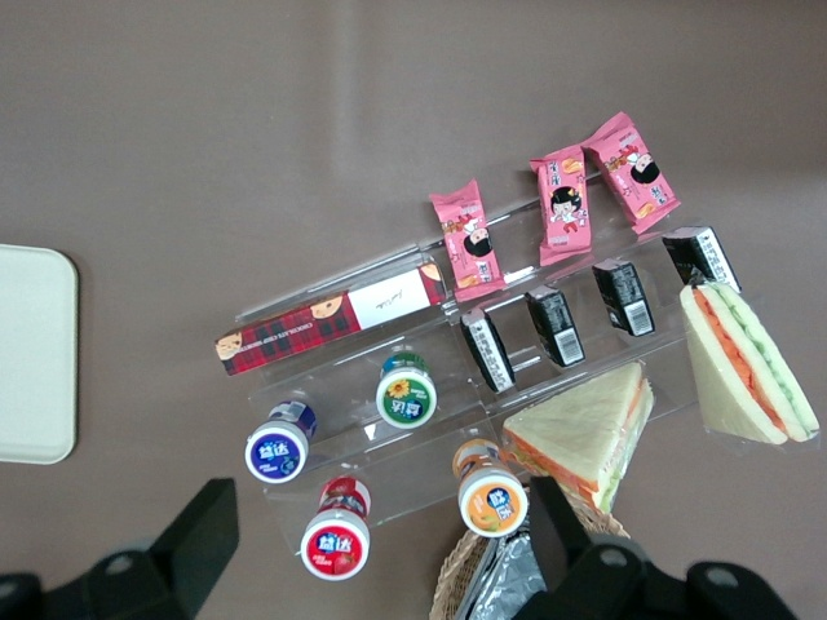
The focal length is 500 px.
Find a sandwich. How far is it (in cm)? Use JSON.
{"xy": [751, 397], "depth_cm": 40.0}
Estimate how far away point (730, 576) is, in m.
0.088
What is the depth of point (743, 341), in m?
0.418
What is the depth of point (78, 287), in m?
0.592
